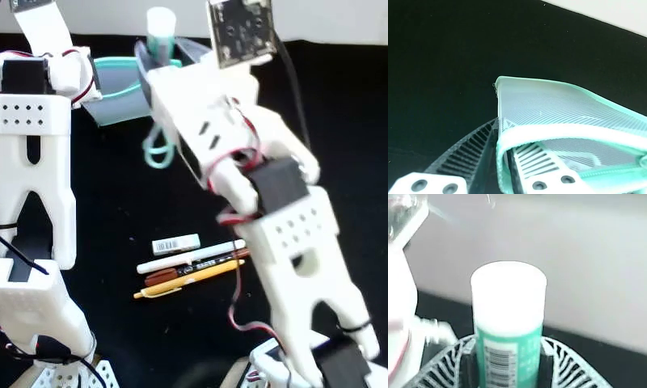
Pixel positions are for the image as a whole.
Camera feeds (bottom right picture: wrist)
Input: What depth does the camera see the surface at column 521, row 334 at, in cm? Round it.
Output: Looks like 11 cm.
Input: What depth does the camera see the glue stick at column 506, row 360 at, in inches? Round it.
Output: The glue stick at column 506, row 360 sits about 5 in away.
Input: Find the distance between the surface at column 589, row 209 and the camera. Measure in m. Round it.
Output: About 0.38 m.
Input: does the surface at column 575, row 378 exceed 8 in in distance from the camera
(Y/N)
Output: N
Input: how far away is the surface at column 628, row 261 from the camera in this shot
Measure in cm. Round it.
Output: It's about 40 cm away.
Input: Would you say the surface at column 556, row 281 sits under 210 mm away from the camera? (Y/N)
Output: N
